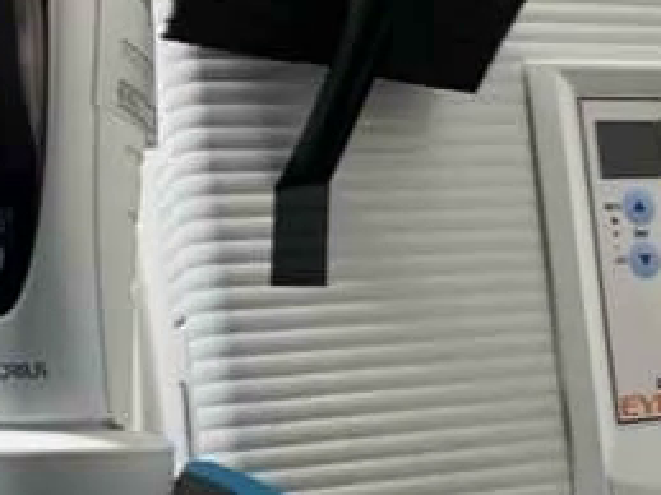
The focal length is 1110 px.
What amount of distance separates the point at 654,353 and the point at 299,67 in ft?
0.524

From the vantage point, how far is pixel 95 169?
0.391 ft

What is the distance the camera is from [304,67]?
1.229 ft

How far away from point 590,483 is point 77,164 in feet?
0.965

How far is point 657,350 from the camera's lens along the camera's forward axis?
0.395 metres

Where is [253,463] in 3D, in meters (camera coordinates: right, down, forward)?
(-0.025, 0.068, 0.349)

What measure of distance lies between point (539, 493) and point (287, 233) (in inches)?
4.82

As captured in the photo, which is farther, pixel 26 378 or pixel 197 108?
pixel 197 108

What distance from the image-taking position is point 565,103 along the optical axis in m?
0.402

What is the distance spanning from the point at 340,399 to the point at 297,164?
77 mm

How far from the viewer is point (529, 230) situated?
38.7cm

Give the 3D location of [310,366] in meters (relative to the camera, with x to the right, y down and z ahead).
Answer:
(-0.007, 0.038, 0.359)

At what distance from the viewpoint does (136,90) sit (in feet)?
0.408

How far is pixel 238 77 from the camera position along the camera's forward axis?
1.217 ft

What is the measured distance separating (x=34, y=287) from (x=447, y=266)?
0.882ft

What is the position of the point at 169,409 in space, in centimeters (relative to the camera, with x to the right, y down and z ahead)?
(-5.8, 5.9, 40.3)

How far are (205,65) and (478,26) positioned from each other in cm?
8.8

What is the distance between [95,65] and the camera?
119 millimetres

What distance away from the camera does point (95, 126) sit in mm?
119

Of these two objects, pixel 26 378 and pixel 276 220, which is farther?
pixel 276 220
